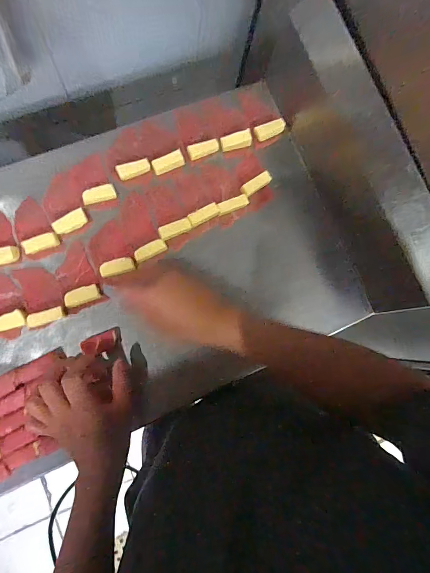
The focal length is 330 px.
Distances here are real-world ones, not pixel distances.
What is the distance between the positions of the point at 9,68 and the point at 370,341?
732mm

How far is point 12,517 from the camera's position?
1.324 metres

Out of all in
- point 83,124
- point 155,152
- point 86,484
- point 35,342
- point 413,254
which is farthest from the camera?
point 83,124

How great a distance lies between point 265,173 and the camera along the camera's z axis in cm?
52.0

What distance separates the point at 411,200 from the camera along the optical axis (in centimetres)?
41.3

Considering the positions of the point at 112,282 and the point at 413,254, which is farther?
the point at 112,282

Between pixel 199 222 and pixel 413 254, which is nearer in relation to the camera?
pixel 413 254

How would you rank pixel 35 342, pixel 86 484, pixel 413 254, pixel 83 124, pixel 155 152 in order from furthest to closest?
pixel 83 124 → pixel 155 152 → pixel 35 342 → pixel 413 254 → pixel 86 484

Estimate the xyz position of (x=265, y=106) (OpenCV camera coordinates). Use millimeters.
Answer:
(84, -301, 568)

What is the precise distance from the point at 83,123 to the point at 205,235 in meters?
0.556

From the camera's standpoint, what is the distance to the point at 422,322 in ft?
1.744

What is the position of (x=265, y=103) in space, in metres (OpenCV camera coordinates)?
(0.084, -0.309, 0.571)

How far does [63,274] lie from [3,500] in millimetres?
1354

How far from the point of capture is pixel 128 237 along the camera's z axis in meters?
0.511

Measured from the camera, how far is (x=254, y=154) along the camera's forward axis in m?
0.547

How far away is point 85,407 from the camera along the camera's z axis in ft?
1.239

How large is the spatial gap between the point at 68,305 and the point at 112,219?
0.470 feet

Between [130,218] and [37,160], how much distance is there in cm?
16.3

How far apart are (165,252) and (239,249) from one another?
0.115 m

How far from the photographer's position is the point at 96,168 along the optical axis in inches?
20.08

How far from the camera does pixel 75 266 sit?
0.492 m

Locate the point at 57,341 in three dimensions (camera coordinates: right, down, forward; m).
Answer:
(-0.226, 0.079, 0.474)
